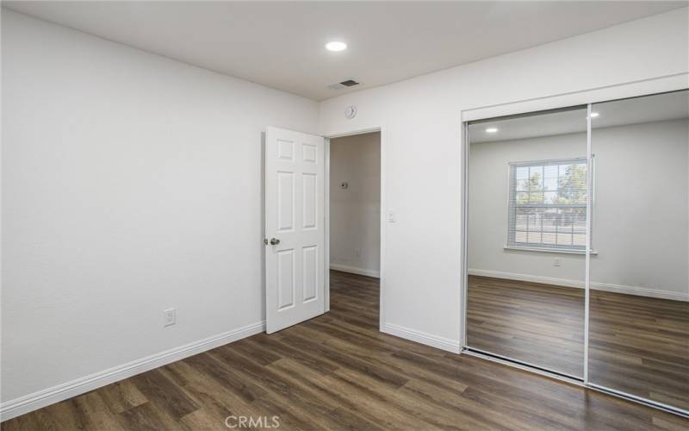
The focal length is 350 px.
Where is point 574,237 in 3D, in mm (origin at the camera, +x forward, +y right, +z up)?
(2678, 1742, -166)

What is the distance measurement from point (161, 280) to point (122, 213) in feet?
2.02

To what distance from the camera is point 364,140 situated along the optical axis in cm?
629

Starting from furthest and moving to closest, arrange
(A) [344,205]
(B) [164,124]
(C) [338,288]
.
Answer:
(A) [344,205] > (C) [338,288] > (B) [164,124]

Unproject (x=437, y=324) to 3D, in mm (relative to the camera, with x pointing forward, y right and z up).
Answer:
(3260, 852, -1003)

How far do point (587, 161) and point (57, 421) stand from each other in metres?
3.90

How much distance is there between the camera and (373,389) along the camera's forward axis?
2.53 metres

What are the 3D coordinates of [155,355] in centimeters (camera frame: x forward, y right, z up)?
(285, -152, -113)

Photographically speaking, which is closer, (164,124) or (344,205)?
(164,124)

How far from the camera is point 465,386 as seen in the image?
100 inches

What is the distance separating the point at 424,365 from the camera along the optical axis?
2.89 m

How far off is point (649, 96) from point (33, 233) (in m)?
4.07

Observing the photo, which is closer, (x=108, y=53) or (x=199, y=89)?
(x=108, y=53)

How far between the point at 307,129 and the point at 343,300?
2283 millimetres

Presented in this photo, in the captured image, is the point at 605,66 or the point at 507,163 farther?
the point at 507,163

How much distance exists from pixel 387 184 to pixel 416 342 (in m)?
1.57

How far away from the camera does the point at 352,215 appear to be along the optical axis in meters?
6.50

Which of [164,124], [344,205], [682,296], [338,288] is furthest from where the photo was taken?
[344,205]

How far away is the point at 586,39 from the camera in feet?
8.09

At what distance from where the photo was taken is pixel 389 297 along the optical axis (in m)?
3.61

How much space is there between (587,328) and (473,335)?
978mm

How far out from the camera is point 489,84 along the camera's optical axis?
2.92m

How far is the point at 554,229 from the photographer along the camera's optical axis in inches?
111
